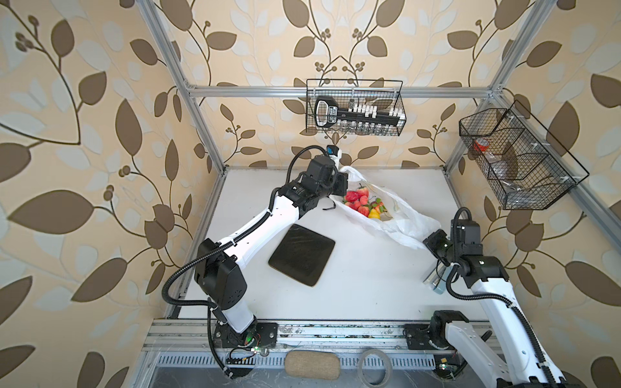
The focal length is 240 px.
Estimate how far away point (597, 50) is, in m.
0.599
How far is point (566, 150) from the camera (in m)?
0.641
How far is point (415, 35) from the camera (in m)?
0.800
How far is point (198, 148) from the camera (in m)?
1.085
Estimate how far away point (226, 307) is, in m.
0.471
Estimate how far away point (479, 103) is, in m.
0.979
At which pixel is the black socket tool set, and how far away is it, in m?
(328, 114), 0.862 m
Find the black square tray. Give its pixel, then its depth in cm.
(303, 254), 92.8 cm
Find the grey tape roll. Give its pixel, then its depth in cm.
(388, 364), 70.3 cm
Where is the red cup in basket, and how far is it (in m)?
(481, 144), 0.892 m
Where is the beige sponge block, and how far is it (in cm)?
(311, 364), 67.4 cm
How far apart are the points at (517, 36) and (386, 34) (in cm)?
43.9
